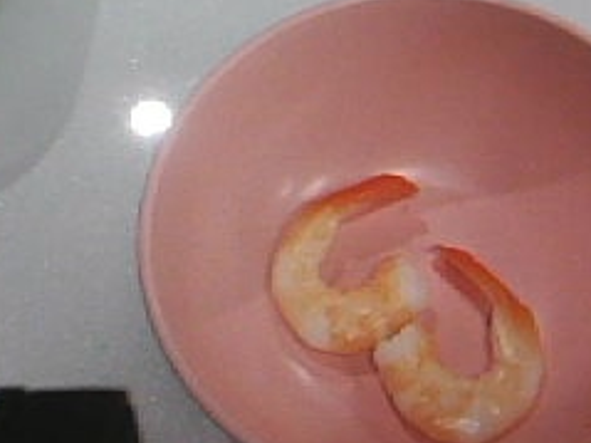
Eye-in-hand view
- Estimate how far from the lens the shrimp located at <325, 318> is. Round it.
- About 33 cm.
